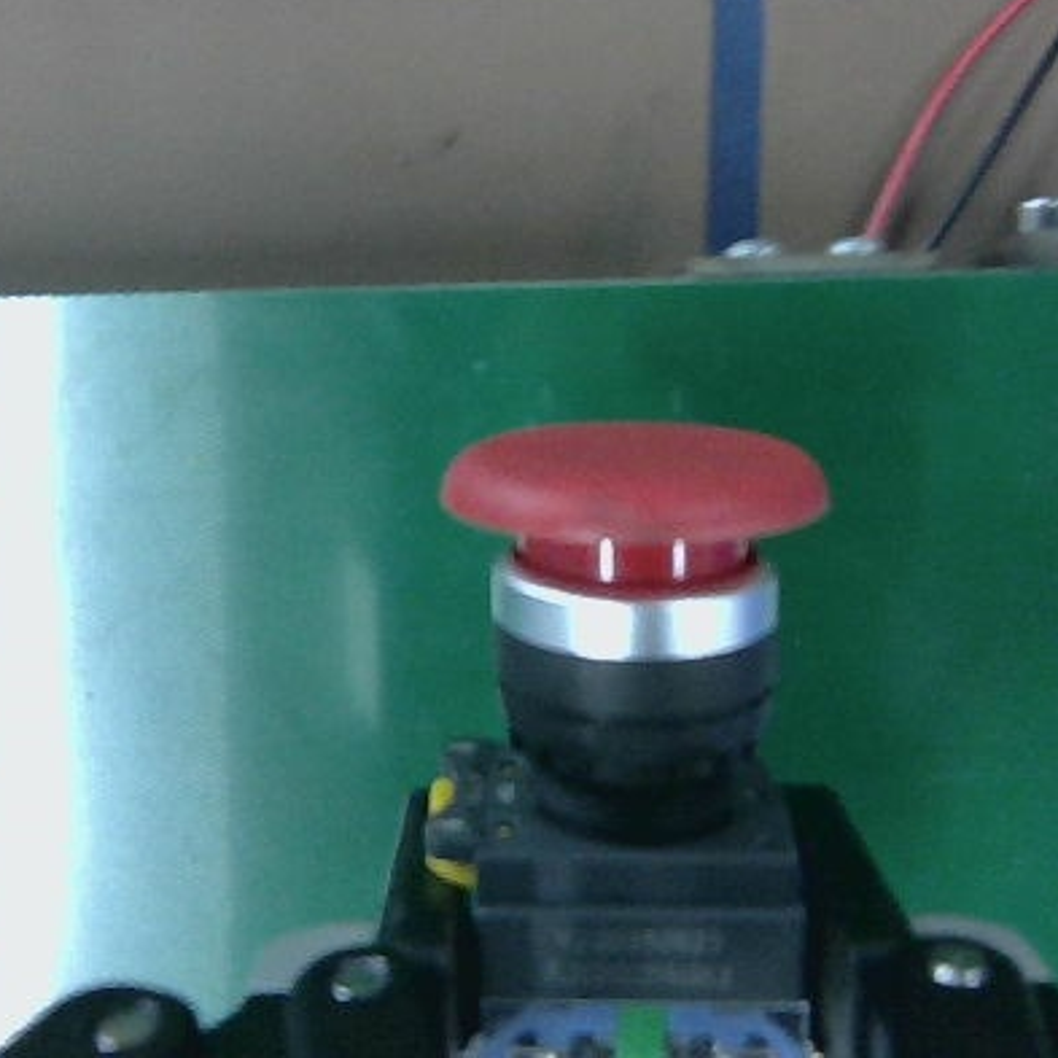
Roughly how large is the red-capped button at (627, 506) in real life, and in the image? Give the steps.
Physical span ≈ 4.4 cm
Edge pixels: (445, 506), (827, 506)
Span in the image = 827 - 445 = 382 px
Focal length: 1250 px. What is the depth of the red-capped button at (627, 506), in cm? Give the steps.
Depth = focal length · physical span / span in the image = 1250 · 4.4 / 382 = 14.4 cm
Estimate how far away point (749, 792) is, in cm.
14.0
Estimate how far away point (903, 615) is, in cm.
17.7
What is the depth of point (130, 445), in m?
0.18
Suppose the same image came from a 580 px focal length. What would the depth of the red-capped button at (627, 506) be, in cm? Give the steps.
Depth = focal length · physical span / span in the image = 580 · 4.4 / 382 = 6.7 cm
